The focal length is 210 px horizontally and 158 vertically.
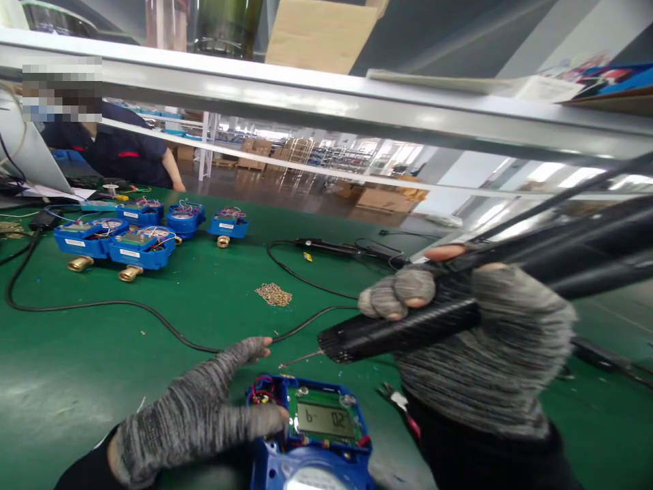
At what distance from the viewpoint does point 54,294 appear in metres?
0.235

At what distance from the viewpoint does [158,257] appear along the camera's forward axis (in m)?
0.334

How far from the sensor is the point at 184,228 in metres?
0.494

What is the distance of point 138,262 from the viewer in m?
0.320

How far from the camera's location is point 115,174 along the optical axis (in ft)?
2.686

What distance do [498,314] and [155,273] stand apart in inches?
20.45

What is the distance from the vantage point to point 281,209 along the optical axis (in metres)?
1.982

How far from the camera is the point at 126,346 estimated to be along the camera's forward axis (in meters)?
0.231

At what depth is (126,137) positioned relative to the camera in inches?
28.51

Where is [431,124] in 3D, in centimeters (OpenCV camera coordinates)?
(12.5, -21.1, 35.5)

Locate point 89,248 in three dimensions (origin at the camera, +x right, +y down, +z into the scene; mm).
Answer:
(-463, 9, 285)

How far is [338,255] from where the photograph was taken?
75.4 centimetres

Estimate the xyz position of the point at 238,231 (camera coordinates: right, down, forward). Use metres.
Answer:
(-0.251, -0.053, 0.587)

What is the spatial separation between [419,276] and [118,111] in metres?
1.370
